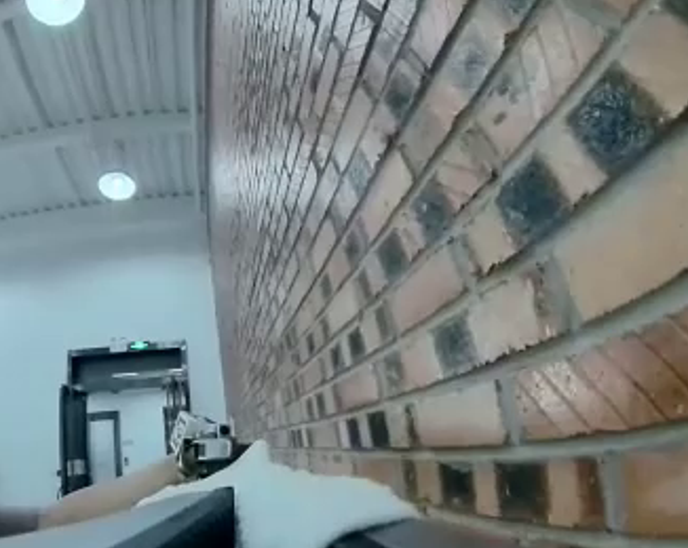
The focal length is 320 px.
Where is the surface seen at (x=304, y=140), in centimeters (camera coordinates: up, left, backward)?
(24.9, 6.2, -58.6)

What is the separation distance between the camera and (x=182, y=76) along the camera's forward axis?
12.047ft

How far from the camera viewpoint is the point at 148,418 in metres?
3.69

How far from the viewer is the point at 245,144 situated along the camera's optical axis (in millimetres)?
1171

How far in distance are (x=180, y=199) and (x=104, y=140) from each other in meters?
1.88

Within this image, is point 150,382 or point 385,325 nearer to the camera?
point 385,325

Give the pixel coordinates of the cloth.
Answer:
[288, 530]

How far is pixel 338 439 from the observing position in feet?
1.66

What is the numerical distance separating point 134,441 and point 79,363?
1.51m

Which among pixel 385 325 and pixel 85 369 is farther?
pixel 85 369

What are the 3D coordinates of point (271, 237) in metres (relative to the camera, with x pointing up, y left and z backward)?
(0.107, 0.198, -0.885)

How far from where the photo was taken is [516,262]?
23.4 centimetres

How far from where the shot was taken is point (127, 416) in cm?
356.5

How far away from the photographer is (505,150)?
23.5 cm

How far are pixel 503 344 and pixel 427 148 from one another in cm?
18.5

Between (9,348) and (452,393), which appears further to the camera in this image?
(9,348)

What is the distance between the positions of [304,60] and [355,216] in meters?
0.33

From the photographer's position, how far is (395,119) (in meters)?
0.35
